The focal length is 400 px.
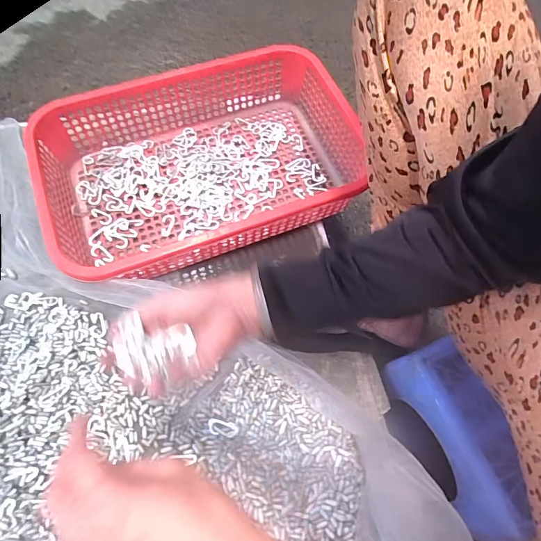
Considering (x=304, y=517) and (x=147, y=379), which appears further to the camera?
(x=304, y=517)

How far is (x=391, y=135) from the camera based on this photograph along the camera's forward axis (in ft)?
1.211

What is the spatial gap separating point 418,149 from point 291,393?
0.326m

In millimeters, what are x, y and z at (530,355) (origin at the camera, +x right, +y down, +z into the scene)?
(235, 77, 359)

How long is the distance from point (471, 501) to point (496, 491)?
1.60 inches

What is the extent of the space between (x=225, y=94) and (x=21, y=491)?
2.054ft

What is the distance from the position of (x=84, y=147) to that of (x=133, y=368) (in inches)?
18.46

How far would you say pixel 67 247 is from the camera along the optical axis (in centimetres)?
52.9

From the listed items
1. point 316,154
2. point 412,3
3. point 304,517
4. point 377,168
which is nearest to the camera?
point 412,3

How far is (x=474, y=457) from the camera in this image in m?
0.454

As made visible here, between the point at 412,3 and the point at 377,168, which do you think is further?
the point at 377,168

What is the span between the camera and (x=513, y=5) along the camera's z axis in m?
0.307

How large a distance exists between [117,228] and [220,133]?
9.77 inches

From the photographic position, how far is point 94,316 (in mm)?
557

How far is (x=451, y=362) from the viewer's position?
483 millimetres

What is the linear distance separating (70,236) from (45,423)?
0.245 metres

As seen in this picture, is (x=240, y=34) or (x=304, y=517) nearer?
(x=304, y=517)

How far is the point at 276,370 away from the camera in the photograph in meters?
0.519

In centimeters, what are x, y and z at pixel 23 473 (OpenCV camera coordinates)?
(-26.8, 22.1, 43.3)

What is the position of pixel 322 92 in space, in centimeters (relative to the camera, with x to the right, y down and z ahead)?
(8.4, -28.9, 64.5)

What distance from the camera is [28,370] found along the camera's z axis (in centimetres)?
49.5

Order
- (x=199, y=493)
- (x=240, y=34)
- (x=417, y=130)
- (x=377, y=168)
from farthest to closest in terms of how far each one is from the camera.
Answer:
(x=240, y=34), (x=377, y=168), (x=417, y=130), (x=199, y=493)

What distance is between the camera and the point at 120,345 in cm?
34.2
